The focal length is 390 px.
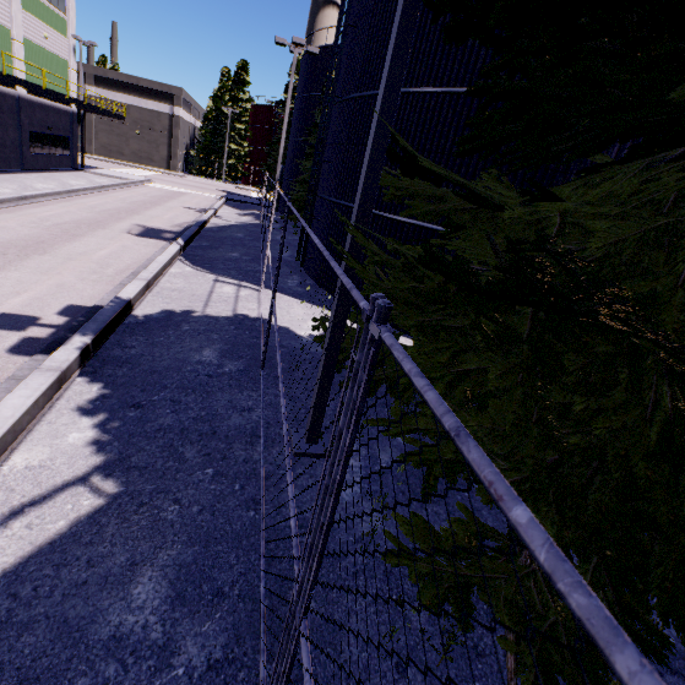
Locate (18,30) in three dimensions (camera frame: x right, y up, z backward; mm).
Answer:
(-20096, 19394, -22869)

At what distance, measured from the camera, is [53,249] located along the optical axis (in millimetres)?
11666

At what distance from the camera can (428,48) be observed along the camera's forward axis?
9.43 meters

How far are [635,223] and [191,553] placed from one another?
194 inches

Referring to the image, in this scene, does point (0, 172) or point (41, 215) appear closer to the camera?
point (41, 215)

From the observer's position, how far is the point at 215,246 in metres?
17.4

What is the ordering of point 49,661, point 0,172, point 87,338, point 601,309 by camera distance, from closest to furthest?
1. point 601,309
2. point 49,661
3. point 87,338
4. point 0,172

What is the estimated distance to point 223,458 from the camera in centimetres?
504

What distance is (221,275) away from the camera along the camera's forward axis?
1307 centimetres

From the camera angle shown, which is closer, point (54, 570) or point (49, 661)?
point (49, 661)

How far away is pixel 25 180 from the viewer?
2174cm

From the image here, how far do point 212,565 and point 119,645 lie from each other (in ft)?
2.92

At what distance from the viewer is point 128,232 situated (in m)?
15.9

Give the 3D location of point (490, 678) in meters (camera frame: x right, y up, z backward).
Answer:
(1.22, -2.79, -3.42)

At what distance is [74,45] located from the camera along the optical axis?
2965 centimetres

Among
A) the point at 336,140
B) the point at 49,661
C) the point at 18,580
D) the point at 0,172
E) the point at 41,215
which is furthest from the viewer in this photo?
the point at 0,172

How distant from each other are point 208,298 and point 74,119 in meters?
32.8

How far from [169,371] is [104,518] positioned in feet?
10.2

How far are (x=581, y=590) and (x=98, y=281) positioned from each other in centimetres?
1182

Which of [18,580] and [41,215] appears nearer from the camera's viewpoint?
[18,580]

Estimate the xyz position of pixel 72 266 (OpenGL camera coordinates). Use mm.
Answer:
(-7590, 2143, -10644)

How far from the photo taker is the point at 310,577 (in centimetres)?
184

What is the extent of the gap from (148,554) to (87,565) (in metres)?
0.50
